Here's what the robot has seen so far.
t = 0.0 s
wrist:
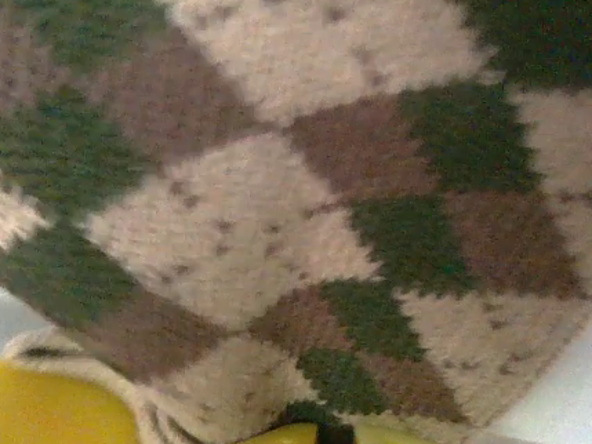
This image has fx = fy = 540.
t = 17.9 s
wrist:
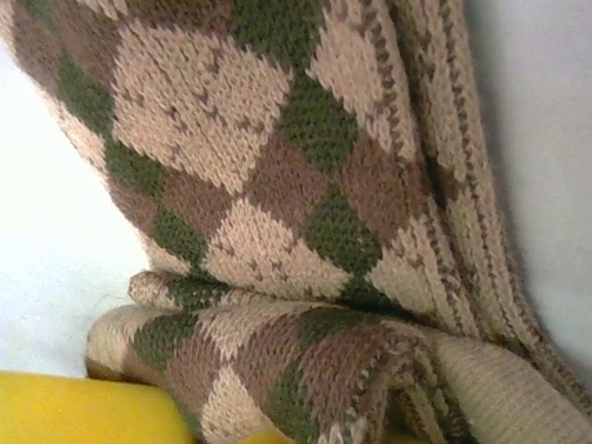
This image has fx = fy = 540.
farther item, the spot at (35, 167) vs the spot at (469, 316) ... The spot at (35, 167).
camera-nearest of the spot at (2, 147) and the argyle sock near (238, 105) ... The argyle sock near (238, 105).
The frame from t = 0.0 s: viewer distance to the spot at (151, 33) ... 57 mm.
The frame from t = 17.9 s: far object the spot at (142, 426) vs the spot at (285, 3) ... The spot at (142, 426).
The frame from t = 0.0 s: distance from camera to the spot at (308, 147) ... 61 mm.
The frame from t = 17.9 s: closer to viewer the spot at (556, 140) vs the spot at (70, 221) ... The spot at (556, 140).
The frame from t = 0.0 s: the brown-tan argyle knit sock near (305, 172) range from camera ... 63 mm.
